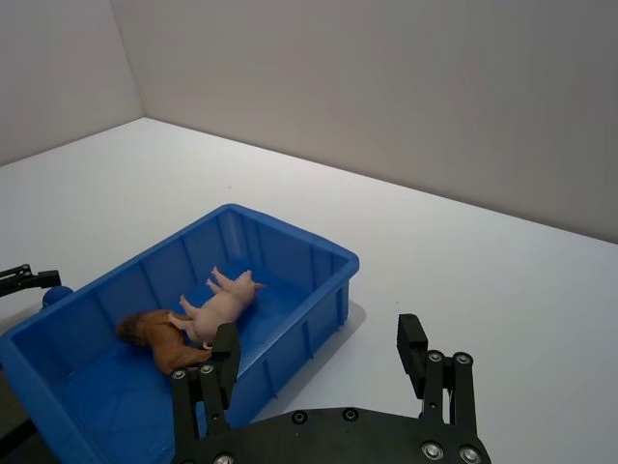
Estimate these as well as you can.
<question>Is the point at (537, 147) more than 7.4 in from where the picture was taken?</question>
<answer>yes</answer>
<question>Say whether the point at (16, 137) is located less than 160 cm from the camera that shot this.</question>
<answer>yes</answer>
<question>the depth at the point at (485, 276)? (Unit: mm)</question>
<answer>About 408 mm.</answer>
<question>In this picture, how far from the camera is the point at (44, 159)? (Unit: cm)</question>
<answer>Depth: 74.7 cm.</answer>
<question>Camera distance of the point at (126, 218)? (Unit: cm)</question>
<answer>Depth: 55.2 cm.</answer>
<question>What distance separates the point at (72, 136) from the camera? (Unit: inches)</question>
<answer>Depth: 32.4 in.</answer>
